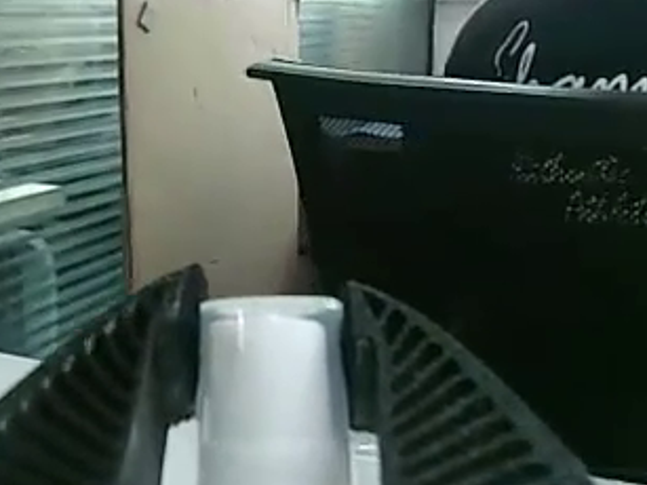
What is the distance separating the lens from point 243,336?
0.128 meters

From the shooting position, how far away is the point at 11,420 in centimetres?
9.9

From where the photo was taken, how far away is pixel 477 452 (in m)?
0.097

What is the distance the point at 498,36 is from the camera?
31.99 inches

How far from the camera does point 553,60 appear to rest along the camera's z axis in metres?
0.776

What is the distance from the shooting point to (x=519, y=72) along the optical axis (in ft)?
2.597

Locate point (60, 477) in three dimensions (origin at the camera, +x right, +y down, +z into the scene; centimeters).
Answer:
(-2.6, 2.3, 9.4)

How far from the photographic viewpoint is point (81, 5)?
1.191 meters

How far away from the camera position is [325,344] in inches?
5.16

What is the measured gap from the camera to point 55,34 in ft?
3.794
